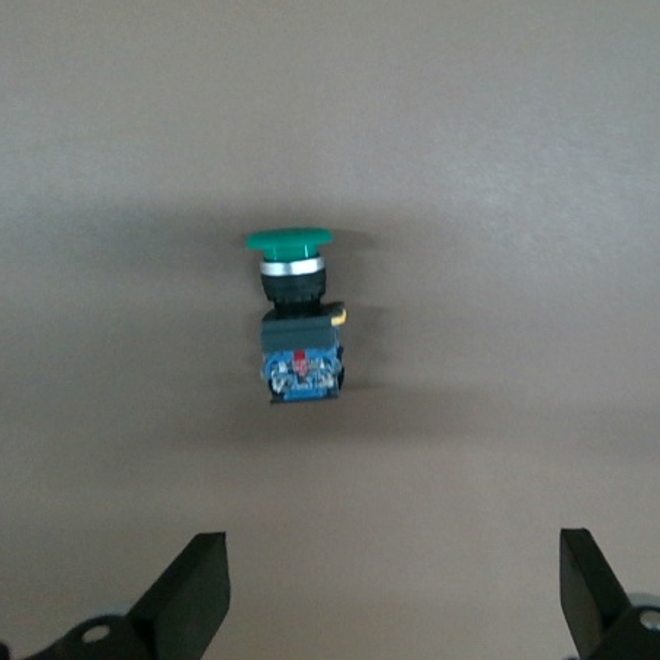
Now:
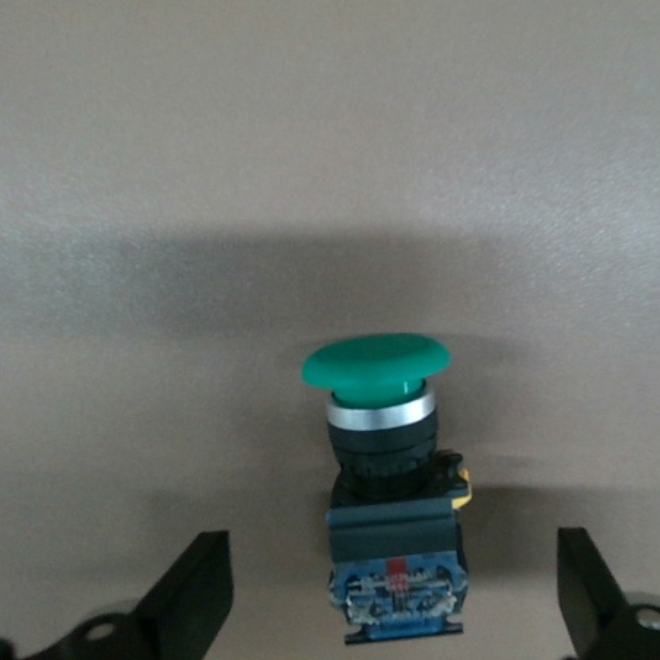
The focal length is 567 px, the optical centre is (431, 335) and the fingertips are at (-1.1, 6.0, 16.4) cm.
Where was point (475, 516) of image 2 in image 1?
[351, 345]
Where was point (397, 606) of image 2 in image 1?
[300, 380]
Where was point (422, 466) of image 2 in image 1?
[315, 299]
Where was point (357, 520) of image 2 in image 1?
[276, 328]
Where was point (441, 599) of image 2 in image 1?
[325, 376]
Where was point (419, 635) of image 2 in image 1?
[313, 398]
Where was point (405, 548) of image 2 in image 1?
[304, 345]
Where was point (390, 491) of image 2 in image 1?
[296, 311]
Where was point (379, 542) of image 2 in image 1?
[290, 341]
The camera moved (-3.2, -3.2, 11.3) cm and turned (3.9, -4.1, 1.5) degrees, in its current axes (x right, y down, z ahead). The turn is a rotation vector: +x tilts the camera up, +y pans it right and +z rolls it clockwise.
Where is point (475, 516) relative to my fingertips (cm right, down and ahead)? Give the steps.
Match in image 1: (351, 345)
Lens distortion: small
Without the rotation = (351, 345) rotated by (-3.9, 4.1, -1.5) degrees = (393, 385)
Shift in y = 385 − 516 = -131 px
Pixels from centre = 385 − 335 = 50 px
Depth = (focal length × move down − pixels from centre × move ahead) / shift = (567 × (-3.2) − 50 × 11.3) / (-131) = (-1814.4 − 565) / (-131) = -2379.4 / (-131) = 18.2 cm
Right of the camera = (x − centre x) × depth / focal length = (475 − 431) × 18.2 / 567 = 1.4 cm
Down from the camera = (y − centre y) × depth / focal length = (516 − 335) × 18.2 / 567 = 5.8 cm
Offset = (right, down, depth) − fingertips = (1.4, 5.8, 18.2) − (-1.1, 6.0, 16.4) = (2.5, -0.2, 1.8) cm
Between the fingers? no
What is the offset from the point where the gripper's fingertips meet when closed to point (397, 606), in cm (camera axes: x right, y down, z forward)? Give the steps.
Match in image 1: (300, 380)
Lens distortion: small
Without the rotation = (300, 380) rotated by (-3.9, 4.1, -1.5) degrees = (343, 421)
Shift in y = 421 − 606 = -185 px
Pixels from centre = 421 − 335 = 86 px
Depth = (focal length × move down − pixels from centre × move ahead) / shift = (567 × (-3.2) − 86 × 11.3) / (-185) = (-1814.4 − 971.8) / (-185) = -2786.2 / (-185) = 15.1 cm
Right of the camera = (x − centre x) × depth / focal length = (397 − 431) × 15.1 / 567 = -0.9 cm
Down from the camera = (y − centre y) × depth / focal length = (606 − 335) × 15.1 / 567 = 7.2 cm
Offset = (right, down, depth) − fingertips = (-0.9, 7.2, 15.1) − (-1.1, 6.0, 16.4) = (0.2, 1.2, -1.3) cm
Between the fingers? maybe
